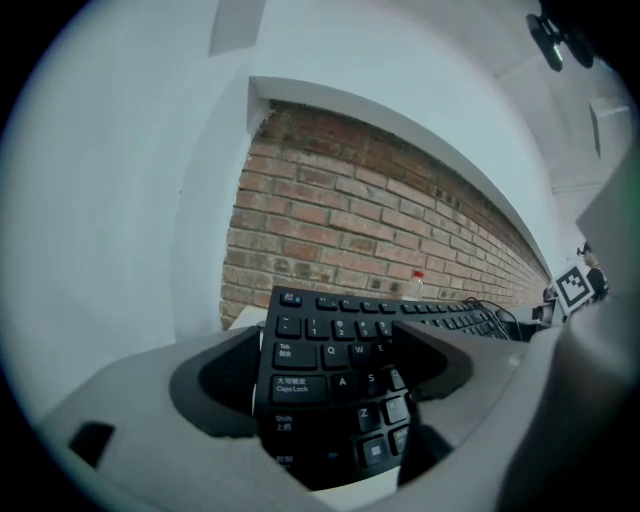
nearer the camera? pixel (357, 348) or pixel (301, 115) It looks like pixel (357, 348) is nearer.
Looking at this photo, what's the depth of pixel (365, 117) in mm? Its depth is about 365 mm.
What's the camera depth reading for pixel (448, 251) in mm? Pixel (448, 251) sits about 541 mm away.
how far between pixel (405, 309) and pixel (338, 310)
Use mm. I'd say 59 mm.
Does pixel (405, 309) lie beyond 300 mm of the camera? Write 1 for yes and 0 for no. 0
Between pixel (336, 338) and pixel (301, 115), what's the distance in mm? The distance is about 619 mm.
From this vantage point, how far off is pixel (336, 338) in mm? 92 mm or so.
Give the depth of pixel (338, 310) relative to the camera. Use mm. It's 106 mm away.
